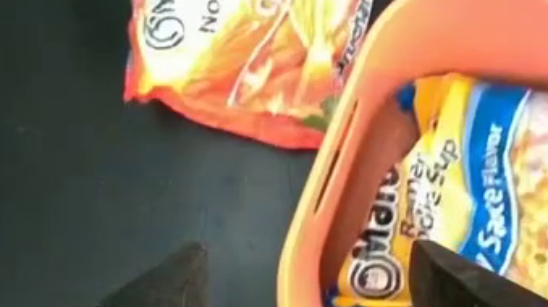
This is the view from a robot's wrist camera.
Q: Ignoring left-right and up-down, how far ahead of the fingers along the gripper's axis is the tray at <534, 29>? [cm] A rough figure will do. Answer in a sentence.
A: Moving straight along its axis, the tool tip reaches the level of the tray at <534, 29> after 9 cm.
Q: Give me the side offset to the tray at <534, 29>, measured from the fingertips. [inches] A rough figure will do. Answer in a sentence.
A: Measured sideways from the fingers, the position of the tray at <534, 29> is 3 in to the right.
